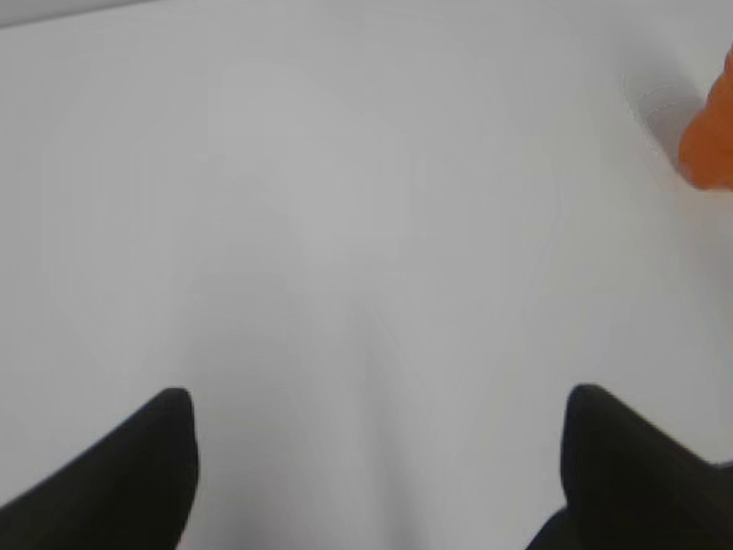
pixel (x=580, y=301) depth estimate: 15.9 in.
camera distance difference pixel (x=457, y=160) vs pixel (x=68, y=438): 4.1 in.
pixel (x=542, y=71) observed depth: 20.7 in.
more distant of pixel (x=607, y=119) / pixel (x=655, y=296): Pixel (x=607, y=119).
